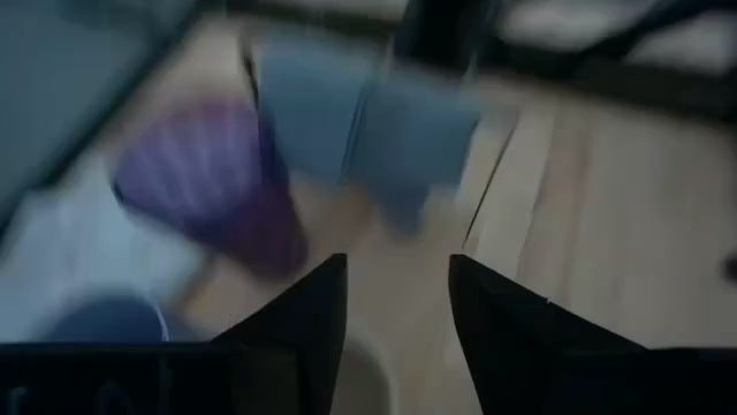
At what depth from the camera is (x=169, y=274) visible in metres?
0.355

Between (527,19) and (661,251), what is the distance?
36.1 cm

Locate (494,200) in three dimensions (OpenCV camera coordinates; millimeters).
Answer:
(136, -12, 409)

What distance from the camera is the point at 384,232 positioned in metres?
0.359

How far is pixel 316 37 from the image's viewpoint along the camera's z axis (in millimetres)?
541

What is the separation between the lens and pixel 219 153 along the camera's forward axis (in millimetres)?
247

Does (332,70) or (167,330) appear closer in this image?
(167,330)

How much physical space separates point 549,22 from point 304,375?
612 mm

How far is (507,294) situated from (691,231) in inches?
16.83

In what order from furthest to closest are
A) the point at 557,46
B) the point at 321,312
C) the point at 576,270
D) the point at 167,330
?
the point at 557,46 → the point at 576,270 → the point at 167,330 → the point at 321,312

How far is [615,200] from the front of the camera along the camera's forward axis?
0.403 m

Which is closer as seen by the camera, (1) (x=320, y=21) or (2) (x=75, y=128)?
(2) (x=75, y=128)

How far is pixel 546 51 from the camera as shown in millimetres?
448

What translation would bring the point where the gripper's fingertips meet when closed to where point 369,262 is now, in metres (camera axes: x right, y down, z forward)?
(-0.012, 0.028, 0.236)

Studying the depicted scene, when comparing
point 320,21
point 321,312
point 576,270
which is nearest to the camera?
point 321,312

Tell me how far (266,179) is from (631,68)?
0.488 metres

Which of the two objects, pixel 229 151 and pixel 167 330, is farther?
pixel 229 151

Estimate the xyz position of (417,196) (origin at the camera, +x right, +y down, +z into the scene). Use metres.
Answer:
(0.038, -0.012, 0.303)

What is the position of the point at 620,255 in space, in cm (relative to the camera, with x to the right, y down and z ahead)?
(25.1, 4.5, 37.3)

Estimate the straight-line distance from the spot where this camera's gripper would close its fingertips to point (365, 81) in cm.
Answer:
16.9

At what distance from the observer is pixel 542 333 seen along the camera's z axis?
0.062 m

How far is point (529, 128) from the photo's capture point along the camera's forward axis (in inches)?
17.81

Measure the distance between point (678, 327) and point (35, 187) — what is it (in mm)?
701

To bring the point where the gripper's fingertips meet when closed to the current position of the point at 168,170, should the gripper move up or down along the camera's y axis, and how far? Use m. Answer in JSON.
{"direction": "up", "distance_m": 0.044}

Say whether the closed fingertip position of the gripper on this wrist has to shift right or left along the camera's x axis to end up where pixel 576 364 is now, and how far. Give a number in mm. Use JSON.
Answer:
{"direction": "right", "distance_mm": 19}

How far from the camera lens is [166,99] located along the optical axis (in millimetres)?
512

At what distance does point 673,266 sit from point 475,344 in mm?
391
